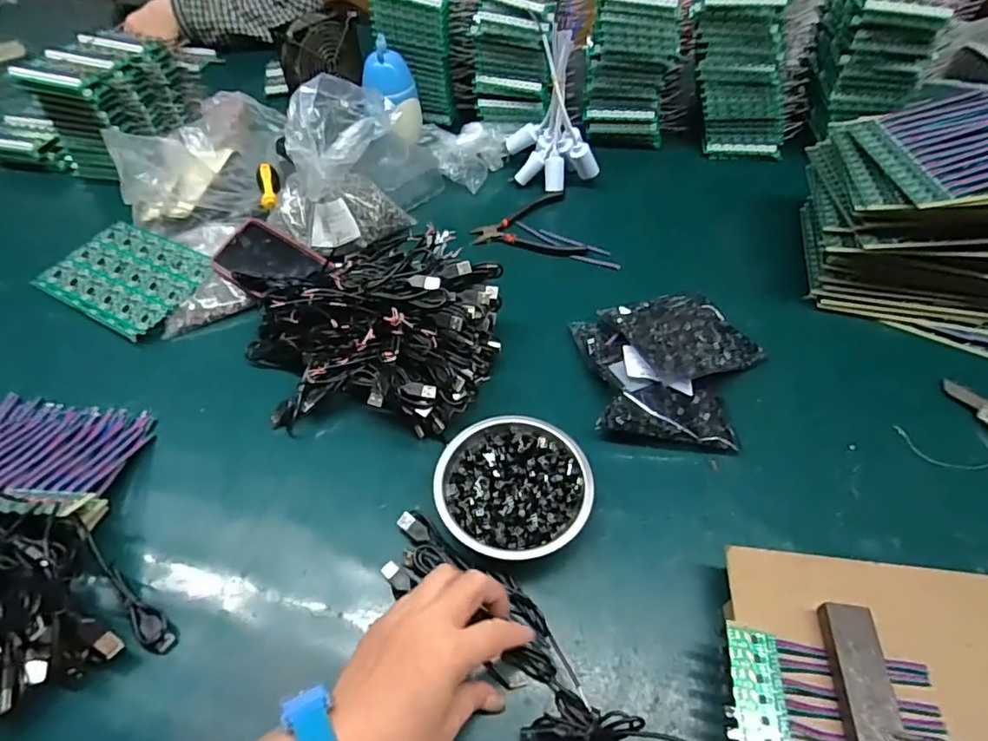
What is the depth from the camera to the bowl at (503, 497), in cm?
47.7
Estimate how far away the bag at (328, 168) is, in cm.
66.8
